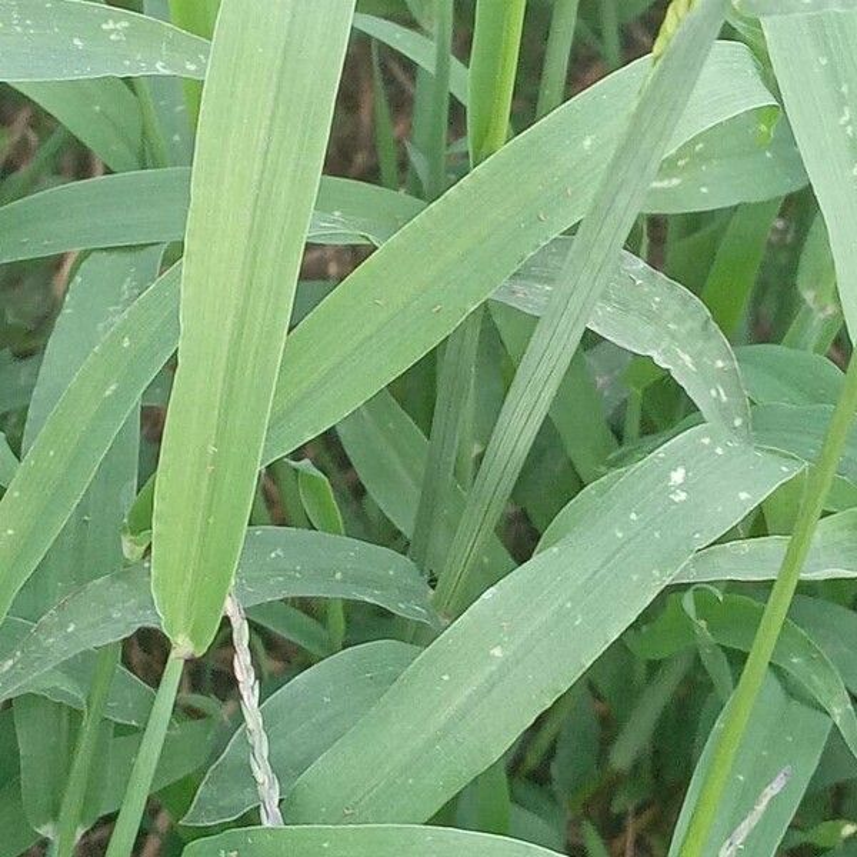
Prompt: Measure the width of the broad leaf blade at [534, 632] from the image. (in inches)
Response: ~0.9 inches

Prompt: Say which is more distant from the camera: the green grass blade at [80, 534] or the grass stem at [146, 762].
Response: the green grass blade

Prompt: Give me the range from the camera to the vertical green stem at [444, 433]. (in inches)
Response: ~17.5 inches

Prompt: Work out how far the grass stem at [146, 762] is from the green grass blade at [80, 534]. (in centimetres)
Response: ~9.3 centimetres

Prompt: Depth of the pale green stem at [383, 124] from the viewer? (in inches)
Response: ~23.5 inches

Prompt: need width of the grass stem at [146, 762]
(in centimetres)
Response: ~0.4 centimetres

